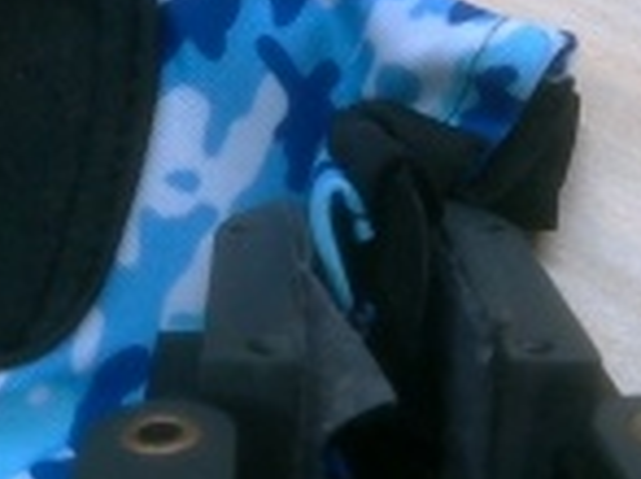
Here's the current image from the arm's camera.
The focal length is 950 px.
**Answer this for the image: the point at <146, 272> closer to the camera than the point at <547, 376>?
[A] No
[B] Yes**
[A] No

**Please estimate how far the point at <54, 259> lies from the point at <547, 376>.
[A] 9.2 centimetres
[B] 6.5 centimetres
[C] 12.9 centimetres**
[B] 6.5 centimetres

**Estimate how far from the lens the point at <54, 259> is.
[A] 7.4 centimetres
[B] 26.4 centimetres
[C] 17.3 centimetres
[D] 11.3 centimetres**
[D] 11.3 centimetres

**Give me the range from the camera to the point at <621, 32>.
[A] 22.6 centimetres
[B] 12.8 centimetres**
[B] 12.8 centimetres

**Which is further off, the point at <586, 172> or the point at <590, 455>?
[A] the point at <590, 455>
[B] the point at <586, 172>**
[B] the point at <586, 172>

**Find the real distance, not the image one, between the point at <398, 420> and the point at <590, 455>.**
2.2 centimetres.

